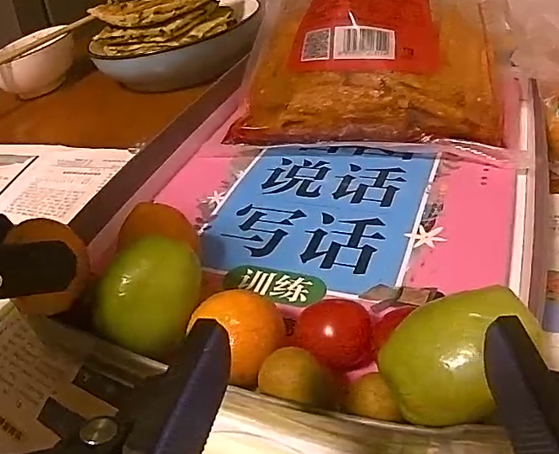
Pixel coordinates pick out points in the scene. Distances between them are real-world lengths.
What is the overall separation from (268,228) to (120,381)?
0.111 metres

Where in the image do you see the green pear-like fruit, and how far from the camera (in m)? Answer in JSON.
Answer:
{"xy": [443, 358], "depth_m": 0.133}

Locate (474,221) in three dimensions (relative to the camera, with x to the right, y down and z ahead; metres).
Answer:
(0.099, -0.002, 0.250)

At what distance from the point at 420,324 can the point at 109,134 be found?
359 mm

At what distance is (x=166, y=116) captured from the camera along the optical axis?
17.08 inches

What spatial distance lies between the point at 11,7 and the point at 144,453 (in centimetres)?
102.4

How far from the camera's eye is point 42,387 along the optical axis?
226 mm

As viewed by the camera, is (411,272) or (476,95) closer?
(411,272)

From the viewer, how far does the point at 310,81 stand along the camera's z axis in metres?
0.315

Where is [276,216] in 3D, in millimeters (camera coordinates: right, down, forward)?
(-1, -6, 281)

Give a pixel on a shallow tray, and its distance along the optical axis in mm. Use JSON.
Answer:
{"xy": [283, 404], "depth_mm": 159}

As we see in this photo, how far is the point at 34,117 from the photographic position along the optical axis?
0.497 metres

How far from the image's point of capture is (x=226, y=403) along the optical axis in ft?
0.596

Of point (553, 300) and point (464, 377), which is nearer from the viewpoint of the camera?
point (464, 377)

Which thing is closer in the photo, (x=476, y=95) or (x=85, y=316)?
(x=85, y=316)

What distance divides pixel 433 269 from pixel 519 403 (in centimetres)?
15.0

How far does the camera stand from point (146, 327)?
0.196 m

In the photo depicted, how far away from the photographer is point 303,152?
332 millimetres

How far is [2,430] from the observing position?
0.686 ft
